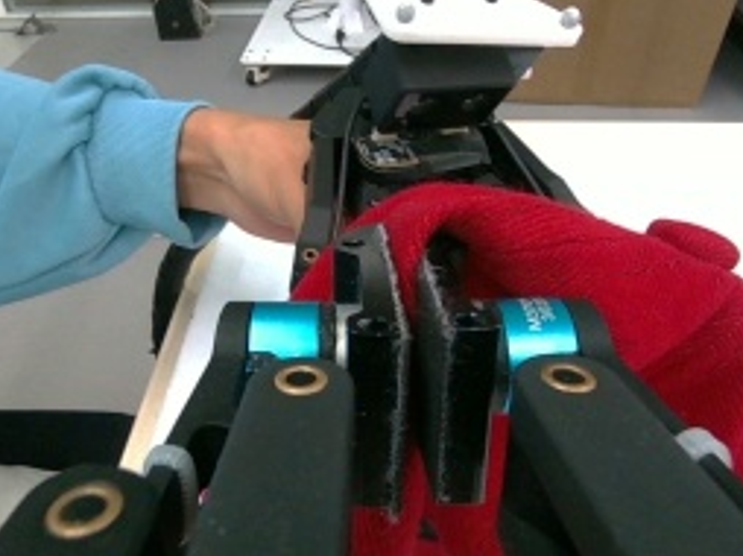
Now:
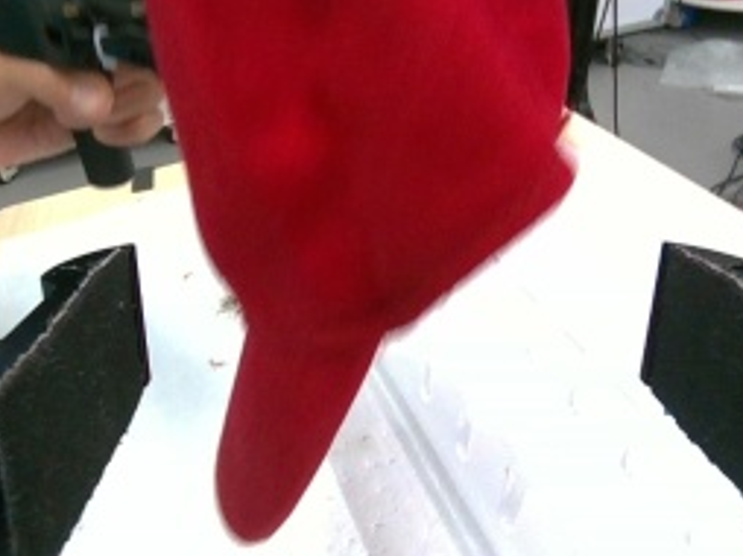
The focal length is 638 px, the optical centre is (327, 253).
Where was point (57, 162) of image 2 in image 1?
[304, 77]
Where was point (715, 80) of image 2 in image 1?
out of view
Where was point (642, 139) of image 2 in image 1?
out of view
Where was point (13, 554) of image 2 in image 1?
on the gripper
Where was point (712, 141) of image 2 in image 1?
out of view
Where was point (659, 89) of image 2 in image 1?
out of view
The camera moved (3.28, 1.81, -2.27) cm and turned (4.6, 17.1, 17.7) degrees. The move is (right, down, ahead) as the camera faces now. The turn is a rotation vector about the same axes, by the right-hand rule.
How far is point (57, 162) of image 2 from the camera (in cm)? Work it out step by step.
Match in image 1: (304, 77)
Lens distortion: small
Corrected for the turn = (304, 77) rotated by (-4.6, -17.1, -17.7) degrees = (62, 167)
Shift in x = 62 - 57 = 5 px, too small to triangulate
Depth: about 205.2 cm
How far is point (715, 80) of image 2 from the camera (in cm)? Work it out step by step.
Match in image 1: out of view, so can't triangulate
Depth: about 220.5 cm
